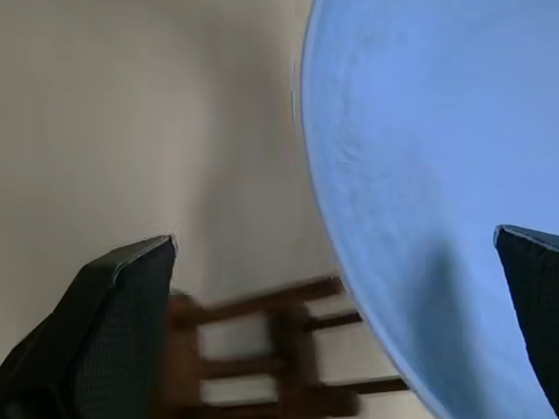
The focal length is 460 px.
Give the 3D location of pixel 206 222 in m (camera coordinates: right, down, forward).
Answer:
(-0.038, 0.007, 0.239)

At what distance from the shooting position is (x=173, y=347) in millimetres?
190

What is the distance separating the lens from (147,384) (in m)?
0.082

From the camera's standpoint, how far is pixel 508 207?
0.401ft

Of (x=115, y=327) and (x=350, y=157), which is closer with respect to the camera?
(x=115, y=327)

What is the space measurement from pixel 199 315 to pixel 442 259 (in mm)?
113

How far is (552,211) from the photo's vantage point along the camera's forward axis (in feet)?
0.407

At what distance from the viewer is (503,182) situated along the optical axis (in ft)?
0.410

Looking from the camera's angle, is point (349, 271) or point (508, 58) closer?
point (349, 271)

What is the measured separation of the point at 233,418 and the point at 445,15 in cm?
16.2

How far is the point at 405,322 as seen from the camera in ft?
0.334

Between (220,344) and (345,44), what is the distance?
164 millimetres

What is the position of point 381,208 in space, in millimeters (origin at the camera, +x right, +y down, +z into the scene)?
(24, 0, 108)

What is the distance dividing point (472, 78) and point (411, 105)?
26 millimetres

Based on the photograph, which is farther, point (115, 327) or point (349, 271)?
point (349, 271)

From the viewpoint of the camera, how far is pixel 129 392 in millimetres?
74

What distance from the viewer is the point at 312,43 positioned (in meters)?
0.104
